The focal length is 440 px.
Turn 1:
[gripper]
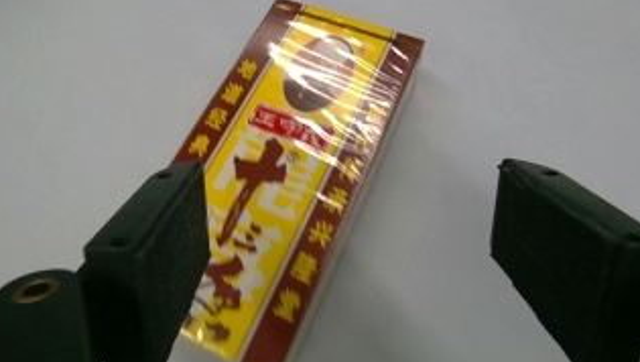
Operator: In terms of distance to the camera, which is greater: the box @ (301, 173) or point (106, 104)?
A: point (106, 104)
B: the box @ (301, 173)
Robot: A
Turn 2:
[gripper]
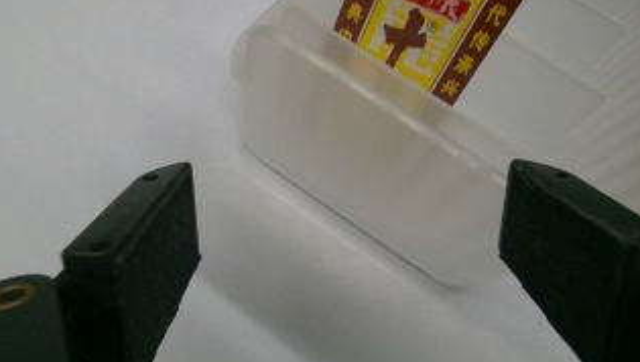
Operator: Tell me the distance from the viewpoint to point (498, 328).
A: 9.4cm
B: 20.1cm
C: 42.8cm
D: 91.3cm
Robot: B
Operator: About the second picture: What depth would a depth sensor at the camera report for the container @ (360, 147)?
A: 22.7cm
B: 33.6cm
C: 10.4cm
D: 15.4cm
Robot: D
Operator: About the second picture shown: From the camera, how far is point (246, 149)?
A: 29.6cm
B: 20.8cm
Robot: B
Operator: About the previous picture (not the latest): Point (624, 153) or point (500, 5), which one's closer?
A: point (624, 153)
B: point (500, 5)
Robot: A
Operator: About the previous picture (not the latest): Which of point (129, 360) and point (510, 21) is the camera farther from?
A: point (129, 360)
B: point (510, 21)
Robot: B
